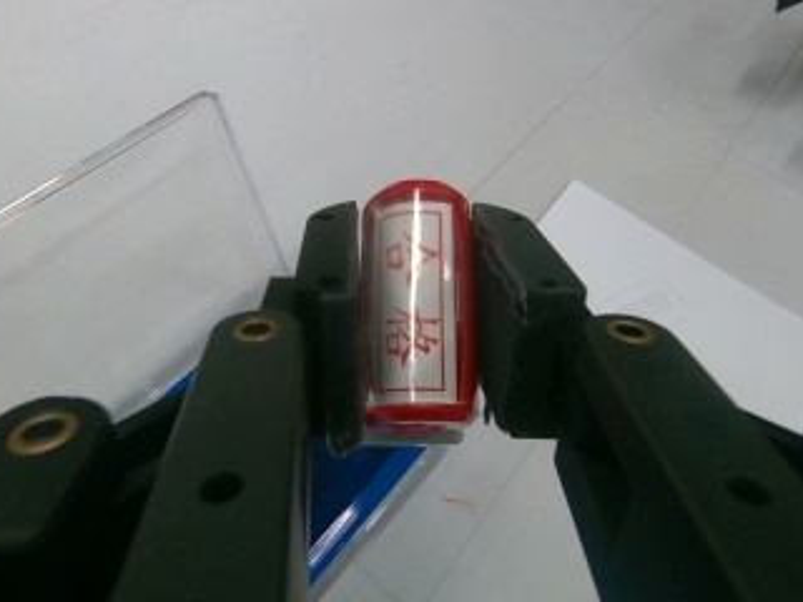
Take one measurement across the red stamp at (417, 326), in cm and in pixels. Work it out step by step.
True size: about 4.8 cm
Edge pixels: (417, 181), (417, 435)
Apparent size = 435 - 181 = 254 px
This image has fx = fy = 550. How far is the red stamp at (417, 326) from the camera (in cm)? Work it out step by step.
Distance from the camera = focal length * true size / apparent size = 550 * 4.8 / 254 = 10.4 cm
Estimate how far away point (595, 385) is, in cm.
7.3
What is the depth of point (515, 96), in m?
0.32
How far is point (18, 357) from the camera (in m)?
0.21
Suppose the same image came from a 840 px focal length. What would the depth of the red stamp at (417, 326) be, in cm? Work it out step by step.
Distance from the camera = focal length * true size / apparent size = 840 * 4.8 / 254 = 15.9 cm
